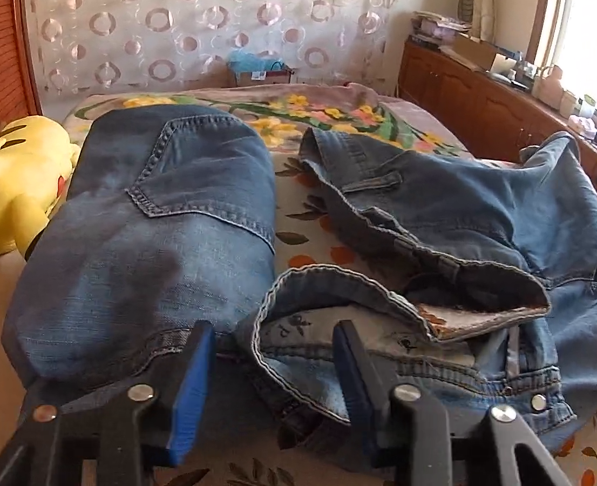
The camera depth at the yellow plush toy @ (x=6, y=189) is 36.6 centimeters.
Along the camera's viewing axis, the floral blanket @ (x=336, y=113) is 113.9 centimeters out.
Measured from the camera, point (x=549, y=130) is 112.8 centimeters away.
Of point (x=319, y=98) and point (x=20, y=228), the one in front from the camera's view is point (x=20, y=228).
The direct distance between point (x=293, y=316) and the floral blanket @ (x=336, y=113) works out to 112.6 centimeters.
